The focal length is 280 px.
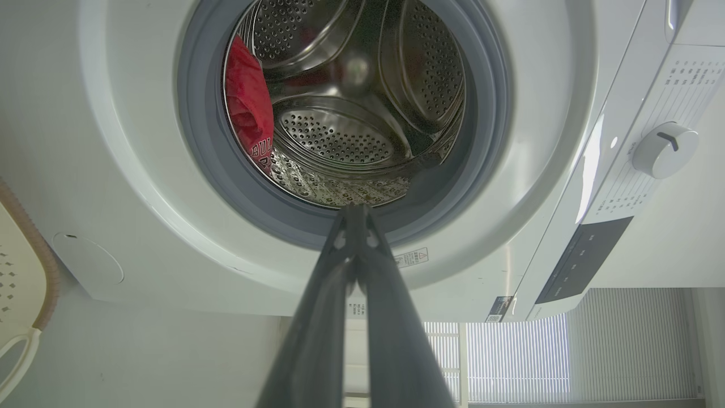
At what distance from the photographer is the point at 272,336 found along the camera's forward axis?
142.5cm

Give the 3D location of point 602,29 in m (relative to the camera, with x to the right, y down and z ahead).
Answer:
(0.204, -0.142, 0.225)

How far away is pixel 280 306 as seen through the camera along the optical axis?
0.439 m

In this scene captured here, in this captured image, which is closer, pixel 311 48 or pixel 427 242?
pixel 427 242

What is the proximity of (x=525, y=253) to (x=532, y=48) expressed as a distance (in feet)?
0.800

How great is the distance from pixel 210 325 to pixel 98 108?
2.744 feet

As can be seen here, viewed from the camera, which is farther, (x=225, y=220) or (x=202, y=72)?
(x=225, y=220)

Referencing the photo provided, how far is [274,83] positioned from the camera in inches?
25.18

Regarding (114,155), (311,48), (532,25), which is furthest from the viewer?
(311,48)

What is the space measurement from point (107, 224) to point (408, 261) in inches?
16.25

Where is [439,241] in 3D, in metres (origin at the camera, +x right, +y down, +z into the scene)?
(0.106, 0.060, 0.377)

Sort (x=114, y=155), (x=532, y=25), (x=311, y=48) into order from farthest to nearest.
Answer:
(x=311, y=48)
(x=114, y=155)
(x=532, y=25)

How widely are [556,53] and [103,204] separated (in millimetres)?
534

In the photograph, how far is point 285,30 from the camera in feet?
1.928

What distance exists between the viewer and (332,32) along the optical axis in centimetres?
57.9

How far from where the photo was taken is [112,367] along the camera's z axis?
0.541m

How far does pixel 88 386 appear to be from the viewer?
1.586 feet

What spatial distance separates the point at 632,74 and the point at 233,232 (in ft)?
1.563

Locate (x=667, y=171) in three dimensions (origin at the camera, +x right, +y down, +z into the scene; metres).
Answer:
(0.324, -0.027, 0.280)

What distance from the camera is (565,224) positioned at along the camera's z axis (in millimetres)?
337

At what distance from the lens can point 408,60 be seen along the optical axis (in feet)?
1.936

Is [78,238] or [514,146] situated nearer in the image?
[514,146]

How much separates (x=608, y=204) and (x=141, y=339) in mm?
906
